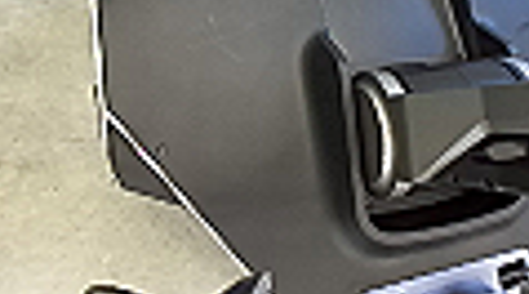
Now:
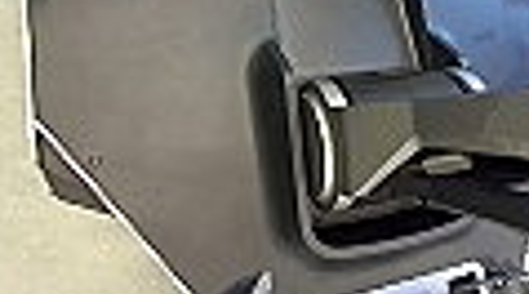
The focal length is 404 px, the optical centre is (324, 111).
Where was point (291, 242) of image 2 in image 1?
[348, 229]
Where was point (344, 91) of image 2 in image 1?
[401, 80]
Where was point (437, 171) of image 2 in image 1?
[499, 157]
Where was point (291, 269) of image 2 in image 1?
[347, 255]
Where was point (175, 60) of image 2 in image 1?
[233, 52]
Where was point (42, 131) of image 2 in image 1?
[113, 123]
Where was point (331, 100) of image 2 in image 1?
[389, 89]
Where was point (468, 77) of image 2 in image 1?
[521, 64]
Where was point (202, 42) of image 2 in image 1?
[257, 35]
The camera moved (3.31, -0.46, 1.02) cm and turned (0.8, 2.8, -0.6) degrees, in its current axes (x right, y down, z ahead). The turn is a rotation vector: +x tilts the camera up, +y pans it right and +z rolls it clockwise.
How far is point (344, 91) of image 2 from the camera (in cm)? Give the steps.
Match in image 1: (401, 80)
Lens distortion: small
Corrected for the turn = (401, 80) rotated by (-0.8, -2.8, 0.6) degrees = (381, 87)
Parallax in x = 381 - 344 = 37 px
Pixels from centre = 381 - 324 = 57 px
Depth = (focal length * move right - pixels from centre * move ahead) / parallax = (404 * 3.31 - 57 * 1.02) / 37 = (1337.24 - 58.14) / 37 = 1279.1 / 37 = 34.6 cm
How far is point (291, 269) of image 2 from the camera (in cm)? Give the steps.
Match in image 1: (347, 255)
Lens distortion: small
Corrected for the turn = (347, 255) rotated by (-0.8, -2.8, 0.6) degrees = (326, 261)
Parallax in x = 326 - 291 = 35 px
Pixels from centre = 326 - 324 = 2 px
Depth = (focal length * move right - pixels from centre * move ahead) / parallax = (404 * 3.31 - 2 * 1.02) / 35 = (1337.24 - 2.04) / 35 = 1335.2 / 35 = 38.1 cm
